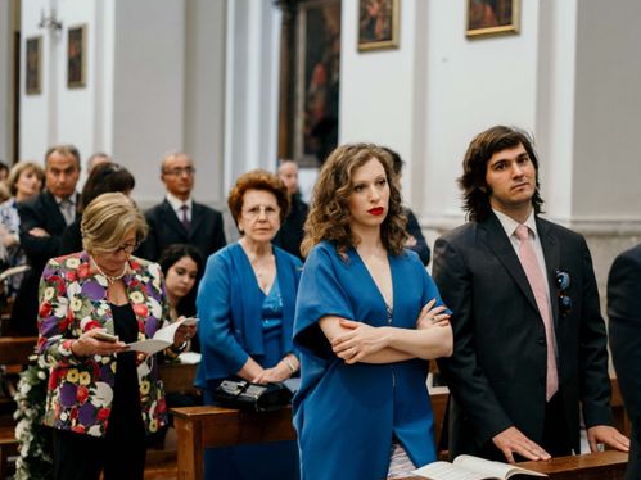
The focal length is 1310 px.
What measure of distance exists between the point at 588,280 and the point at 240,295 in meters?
1.97

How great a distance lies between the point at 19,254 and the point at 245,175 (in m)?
3.93

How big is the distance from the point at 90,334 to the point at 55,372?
33 cm

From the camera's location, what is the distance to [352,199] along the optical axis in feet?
14.0

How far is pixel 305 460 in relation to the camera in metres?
4.22

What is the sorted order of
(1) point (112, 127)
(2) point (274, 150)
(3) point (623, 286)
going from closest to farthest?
(3) point (623, 286), (1) point (112, 127), (2) point (274, 150)

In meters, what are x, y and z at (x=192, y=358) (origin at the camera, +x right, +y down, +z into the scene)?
(-0.66, 0.61, 6.76)

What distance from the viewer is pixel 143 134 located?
46.8 ft

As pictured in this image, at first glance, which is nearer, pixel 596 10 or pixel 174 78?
pixel 596 10

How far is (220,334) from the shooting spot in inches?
232

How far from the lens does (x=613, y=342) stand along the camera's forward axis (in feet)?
10.7

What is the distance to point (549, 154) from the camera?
9.04 metres

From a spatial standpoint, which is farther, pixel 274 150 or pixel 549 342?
pixel 274 150

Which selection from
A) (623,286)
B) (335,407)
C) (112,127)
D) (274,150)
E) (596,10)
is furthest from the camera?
(274,150)

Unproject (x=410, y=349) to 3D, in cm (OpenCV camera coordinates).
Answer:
(28, 35, 413)

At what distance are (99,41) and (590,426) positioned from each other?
10.9 m

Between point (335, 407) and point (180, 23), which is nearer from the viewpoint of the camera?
point (335, 407)

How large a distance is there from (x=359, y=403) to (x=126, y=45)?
10.5 meters

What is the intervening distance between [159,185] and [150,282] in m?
8.94

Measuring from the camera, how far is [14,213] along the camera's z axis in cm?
1030

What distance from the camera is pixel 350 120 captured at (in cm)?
1083

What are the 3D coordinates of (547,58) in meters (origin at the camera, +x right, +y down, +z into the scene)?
(1.56, -1.25, 9.01)

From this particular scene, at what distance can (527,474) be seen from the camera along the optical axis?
397 centimetres
